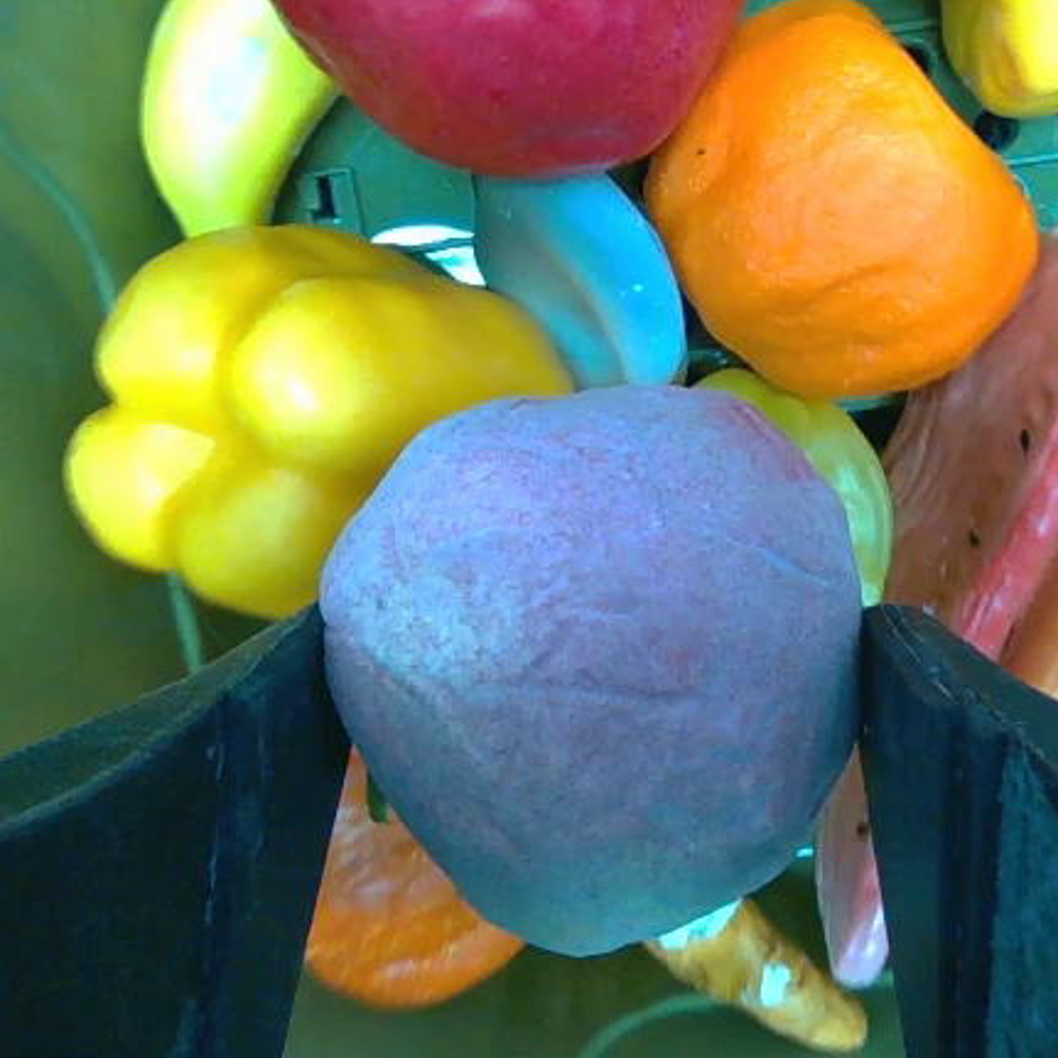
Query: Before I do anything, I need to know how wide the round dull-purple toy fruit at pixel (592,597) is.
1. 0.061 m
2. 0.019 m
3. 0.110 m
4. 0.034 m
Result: 1.
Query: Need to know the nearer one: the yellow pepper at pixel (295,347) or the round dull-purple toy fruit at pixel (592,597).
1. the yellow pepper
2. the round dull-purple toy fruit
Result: 2.
